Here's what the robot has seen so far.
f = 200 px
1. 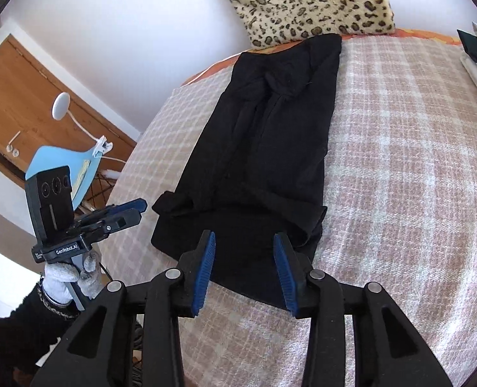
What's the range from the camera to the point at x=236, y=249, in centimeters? 18.5
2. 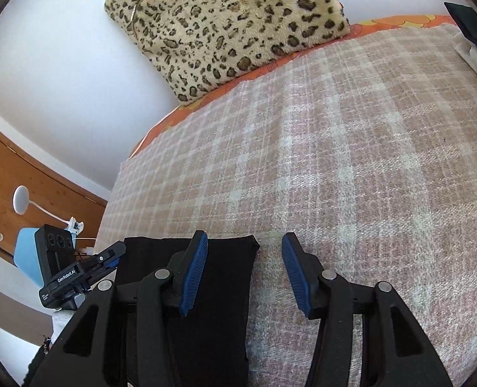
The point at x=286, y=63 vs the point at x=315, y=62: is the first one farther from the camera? yes
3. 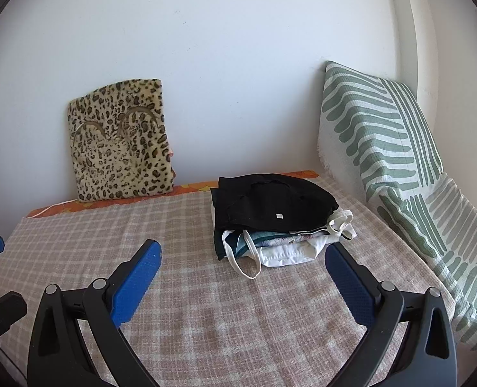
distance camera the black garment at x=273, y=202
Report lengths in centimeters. 38.3
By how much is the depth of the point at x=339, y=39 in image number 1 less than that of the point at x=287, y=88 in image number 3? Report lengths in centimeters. 37.1
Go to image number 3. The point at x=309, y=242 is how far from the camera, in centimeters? 33.8
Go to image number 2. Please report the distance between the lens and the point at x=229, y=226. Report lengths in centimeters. 16.2
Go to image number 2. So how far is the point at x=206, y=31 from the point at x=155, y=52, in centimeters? 13.1
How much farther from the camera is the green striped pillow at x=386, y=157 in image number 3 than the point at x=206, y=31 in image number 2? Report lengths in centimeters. 24.4
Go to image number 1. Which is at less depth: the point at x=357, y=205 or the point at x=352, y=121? point at x=357, y=205
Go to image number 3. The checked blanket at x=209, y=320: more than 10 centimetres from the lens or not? yes
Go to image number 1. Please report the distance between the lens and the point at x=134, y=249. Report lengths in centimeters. 30.0
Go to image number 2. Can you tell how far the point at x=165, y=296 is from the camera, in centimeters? 6.8
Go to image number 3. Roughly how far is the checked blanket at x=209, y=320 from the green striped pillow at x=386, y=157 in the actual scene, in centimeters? 63.5
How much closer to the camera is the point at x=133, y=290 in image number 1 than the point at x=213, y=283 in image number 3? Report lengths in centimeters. 23.2
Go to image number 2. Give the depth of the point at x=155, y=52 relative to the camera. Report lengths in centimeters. 30.1
